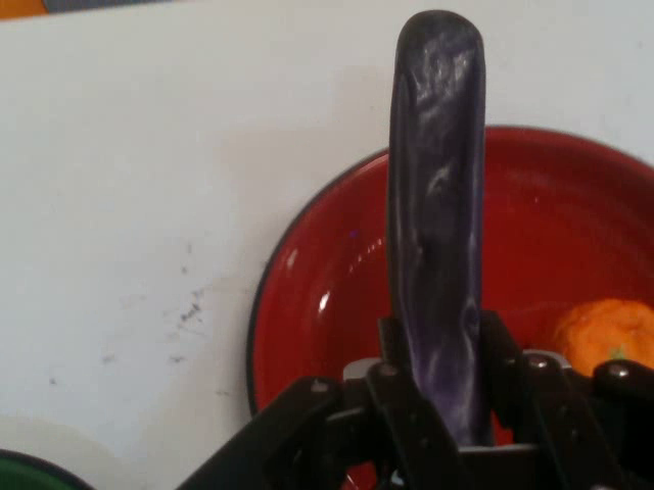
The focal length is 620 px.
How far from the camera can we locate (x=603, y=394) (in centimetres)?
14.0

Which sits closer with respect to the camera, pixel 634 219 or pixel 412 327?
pixel 412 327

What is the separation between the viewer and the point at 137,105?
1.357 ft

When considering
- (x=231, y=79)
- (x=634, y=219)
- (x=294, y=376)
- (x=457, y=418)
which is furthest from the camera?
(x=231, y=79)

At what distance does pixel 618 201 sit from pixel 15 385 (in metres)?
0.331

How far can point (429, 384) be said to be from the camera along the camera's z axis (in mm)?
174

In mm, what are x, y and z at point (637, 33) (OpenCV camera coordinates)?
(205, -140, 413)

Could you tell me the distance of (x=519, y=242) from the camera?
339mm

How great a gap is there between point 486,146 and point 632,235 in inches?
3.50

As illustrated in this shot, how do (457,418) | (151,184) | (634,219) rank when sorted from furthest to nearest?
(151,184) > (634,219) > (457,418)

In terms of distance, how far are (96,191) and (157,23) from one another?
148mm

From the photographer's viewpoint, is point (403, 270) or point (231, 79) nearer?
point (403, 270)

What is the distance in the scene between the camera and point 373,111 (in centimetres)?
39.5

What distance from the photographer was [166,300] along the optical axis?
34.1 centimetres

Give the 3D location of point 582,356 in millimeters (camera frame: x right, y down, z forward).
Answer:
(104, 46, 255)

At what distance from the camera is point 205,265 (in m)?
0.350

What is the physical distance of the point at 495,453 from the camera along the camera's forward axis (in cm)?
11.1

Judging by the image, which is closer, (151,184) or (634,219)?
(634,219)

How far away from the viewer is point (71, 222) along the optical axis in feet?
1.220

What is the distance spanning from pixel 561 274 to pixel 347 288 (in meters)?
0.113

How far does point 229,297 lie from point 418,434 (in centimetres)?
24.3

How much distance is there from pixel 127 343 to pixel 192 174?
0.366 ft

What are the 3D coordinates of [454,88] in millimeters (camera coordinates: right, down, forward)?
(38, -47, 187)
